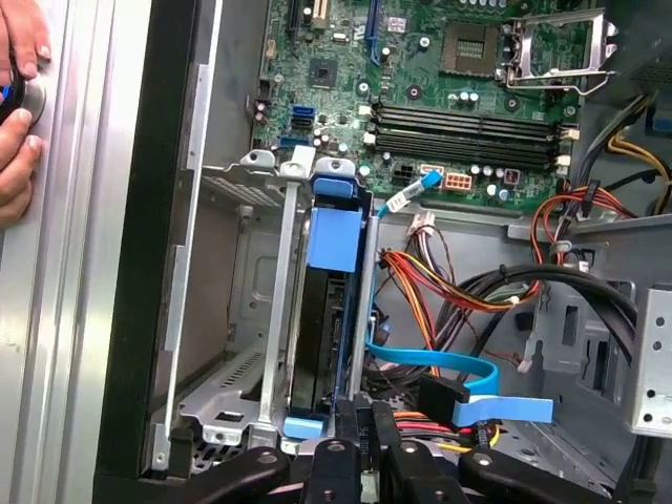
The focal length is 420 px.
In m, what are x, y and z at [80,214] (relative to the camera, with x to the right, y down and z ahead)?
(-0.216, -0.036, 0.348)

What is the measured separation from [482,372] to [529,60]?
0.247 m

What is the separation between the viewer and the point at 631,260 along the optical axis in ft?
0.763

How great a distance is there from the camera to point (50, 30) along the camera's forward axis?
34.7cm

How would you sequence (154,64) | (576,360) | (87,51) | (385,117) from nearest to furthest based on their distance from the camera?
(154,64)
(576,360)
(385,117)
(87,51)

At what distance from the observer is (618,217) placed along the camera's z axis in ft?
0.902

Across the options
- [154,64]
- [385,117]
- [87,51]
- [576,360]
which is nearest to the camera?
[154,64]

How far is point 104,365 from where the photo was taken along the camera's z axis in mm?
348

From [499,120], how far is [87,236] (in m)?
0.345

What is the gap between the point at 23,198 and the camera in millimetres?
339

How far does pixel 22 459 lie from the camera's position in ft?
1.147

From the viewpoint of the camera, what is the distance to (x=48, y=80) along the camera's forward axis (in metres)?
0.348

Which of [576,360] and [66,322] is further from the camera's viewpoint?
[66,322]

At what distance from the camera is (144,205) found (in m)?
0.167

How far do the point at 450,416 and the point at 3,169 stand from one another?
37.6cm

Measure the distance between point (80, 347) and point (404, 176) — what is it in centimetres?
30.3

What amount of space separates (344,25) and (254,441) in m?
0.297

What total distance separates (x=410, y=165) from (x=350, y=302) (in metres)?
0.162

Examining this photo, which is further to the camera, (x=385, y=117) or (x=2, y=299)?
(x=2, y=299)

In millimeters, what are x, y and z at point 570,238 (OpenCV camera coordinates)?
(166, -13, 291)

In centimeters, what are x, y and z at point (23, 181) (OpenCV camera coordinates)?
(-25.3, -6.2, 33.2)

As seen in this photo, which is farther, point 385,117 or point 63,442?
point 63,442

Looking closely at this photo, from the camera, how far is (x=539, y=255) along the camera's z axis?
0.299 meters
